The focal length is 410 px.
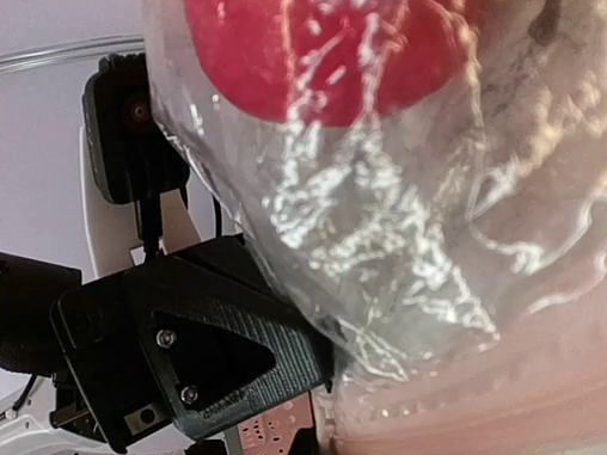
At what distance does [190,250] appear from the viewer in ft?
0.463

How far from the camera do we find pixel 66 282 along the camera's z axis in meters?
0.191

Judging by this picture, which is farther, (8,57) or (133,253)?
(8,57)

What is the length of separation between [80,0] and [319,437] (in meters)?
0.802

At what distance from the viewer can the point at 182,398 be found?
5.10 inches

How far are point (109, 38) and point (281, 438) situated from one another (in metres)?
0.811

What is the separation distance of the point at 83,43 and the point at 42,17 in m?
0.125

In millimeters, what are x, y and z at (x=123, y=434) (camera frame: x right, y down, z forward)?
(-70, 78, 134)

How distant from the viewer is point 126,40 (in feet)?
2.481

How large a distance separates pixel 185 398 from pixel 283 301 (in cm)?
6.0

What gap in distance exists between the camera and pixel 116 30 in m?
0.718

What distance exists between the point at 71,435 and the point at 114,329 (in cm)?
19.2

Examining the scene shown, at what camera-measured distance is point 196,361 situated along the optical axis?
0.131m

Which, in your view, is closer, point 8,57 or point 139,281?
point 139,281

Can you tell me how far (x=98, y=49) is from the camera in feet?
2.450

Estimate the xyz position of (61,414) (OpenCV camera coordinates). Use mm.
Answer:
(-170, 128, 232)

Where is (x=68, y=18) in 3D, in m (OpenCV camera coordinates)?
(-0.455, -0.399, 0.634)

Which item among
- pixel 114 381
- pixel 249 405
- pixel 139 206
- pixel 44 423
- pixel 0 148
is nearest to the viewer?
pixel 249 405

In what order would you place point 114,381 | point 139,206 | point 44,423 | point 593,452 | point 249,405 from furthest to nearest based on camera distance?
1. point 44,423
2. point 139,206
3. point 114,381
4. point 249,405
5. point 593,452

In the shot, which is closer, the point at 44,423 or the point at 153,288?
the point at 153,288

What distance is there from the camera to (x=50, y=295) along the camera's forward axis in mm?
183

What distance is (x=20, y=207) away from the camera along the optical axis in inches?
26.38

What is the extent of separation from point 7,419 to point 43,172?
57.9cm
